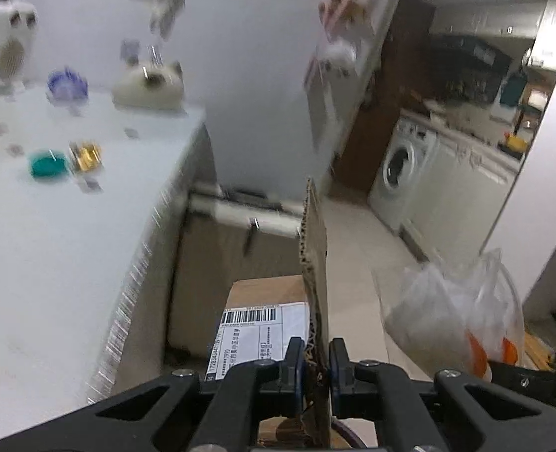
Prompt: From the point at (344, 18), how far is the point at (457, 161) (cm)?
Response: 152

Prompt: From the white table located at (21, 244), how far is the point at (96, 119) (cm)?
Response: 49

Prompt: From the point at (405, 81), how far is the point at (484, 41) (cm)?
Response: 88

